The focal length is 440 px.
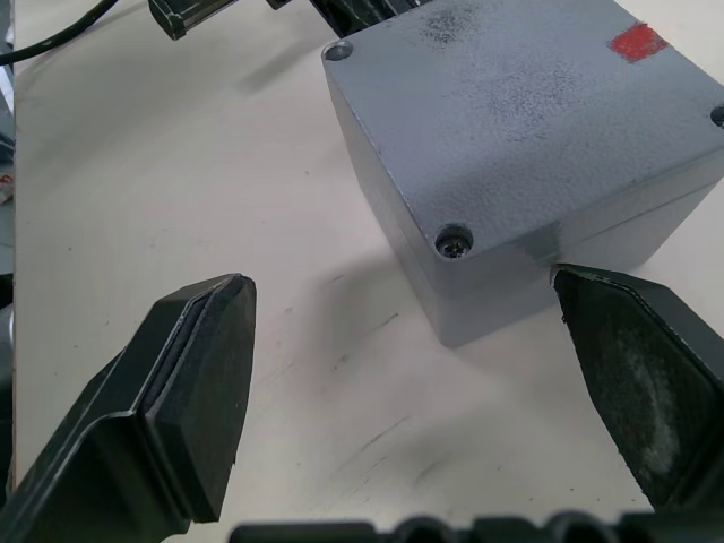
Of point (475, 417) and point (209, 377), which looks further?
point (475, 417)

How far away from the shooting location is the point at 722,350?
6.2 centimetres

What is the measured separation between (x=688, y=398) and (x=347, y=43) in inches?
4.13

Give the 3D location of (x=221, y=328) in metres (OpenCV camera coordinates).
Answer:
(-0.024, 0.010, 0.074)

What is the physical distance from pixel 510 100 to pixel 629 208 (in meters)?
0.034

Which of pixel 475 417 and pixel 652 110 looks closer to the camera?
pixel 652 110

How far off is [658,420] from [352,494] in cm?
8.0

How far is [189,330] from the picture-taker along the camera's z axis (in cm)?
6.8

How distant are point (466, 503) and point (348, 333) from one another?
0.058m

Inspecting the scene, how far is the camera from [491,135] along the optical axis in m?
0.091

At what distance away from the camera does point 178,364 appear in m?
0.063

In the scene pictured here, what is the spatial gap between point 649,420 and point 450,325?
0.157ft

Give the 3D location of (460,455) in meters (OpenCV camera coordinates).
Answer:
(0.026, 0.050, 0.118)

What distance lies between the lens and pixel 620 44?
0.097m

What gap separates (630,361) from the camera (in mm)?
73

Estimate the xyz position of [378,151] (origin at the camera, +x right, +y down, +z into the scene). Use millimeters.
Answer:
(3, -25, 94)

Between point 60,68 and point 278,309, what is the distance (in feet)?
0.709

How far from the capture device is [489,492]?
111mm

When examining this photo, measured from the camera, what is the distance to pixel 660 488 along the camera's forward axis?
0.066m

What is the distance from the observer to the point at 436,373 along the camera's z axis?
129 millimetres

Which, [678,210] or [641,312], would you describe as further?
[678,210]
